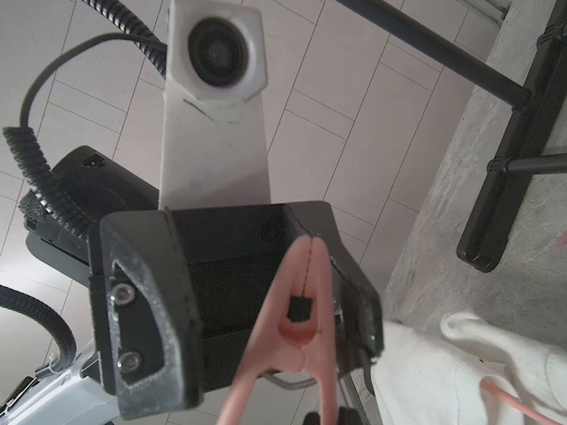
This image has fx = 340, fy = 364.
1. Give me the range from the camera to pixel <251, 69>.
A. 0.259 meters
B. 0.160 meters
B
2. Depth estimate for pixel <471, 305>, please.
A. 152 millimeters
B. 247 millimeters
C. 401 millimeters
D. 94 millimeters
C
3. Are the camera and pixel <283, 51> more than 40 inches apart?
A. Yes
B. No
B
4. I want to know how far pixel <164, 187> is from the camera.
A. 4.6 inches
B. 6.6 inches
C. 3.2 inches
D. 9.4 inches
B
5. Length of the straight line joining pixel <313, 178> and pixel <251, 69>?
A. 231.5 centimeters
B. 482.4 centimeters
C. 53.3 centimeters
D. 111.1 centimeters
C
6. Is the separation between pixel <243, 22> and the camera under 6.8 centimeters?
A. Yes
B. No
B
